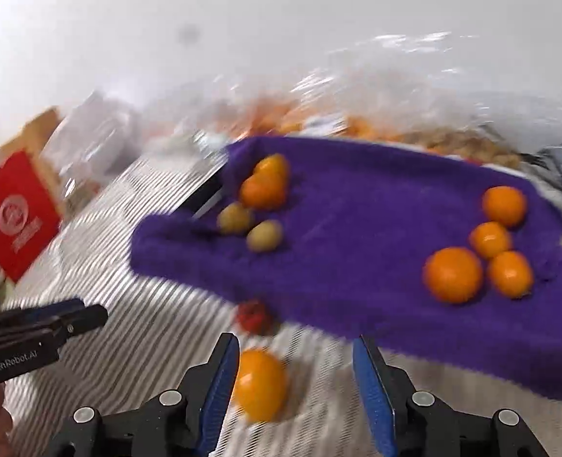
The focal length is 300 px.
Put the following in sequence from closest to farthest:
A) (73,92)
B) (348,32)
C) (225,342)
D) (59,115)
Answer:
(225,342) → (348,32) → (73,92) → (59,115)

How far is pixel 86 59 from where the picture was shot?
1.824 feet

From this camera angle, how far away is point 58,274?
0.273m

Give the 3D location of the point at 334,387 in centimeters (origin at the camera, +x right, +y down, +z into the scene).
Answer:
(3.1, 9.2, 15.4)

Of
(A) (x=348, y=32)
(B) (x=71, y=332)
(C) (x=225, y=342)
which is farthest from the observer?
(A) (x=348, y=32)

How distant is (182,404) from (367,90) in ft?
1.351

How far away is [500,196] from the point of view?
218mm

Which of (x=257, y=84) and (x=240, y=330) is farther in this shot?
(x=257, y=84)

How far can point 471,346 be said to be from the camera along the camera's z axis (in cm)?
13.5

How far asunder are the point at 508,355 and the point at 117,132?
67.1 cm

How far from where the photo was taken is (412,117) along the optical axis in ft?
1.124

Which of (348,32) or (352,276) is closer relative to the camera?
(352,276)

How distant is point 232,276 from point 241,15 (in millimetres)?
454

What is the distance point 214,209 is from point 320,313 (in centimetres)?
16.7

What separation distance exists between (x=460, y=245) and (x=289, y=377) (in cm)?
17.2

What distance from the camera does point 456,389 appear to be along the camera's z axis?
0.137 meters

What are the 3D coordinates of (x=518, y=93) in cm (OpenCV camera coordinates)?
(28.6, -18.1, 25.5)

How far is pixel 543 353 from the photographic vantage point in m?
0.110

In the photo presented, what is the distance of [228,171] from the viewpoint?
0.300m

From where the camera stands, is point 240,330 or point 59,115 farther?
point 59,115

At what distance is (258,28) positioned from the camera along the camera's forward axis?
0.420 metres

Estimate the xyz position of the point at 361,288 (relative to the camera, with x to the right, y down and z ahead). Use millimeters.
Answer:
(57, 41, 201)

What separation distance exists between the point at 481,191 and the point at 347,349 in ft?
0.719
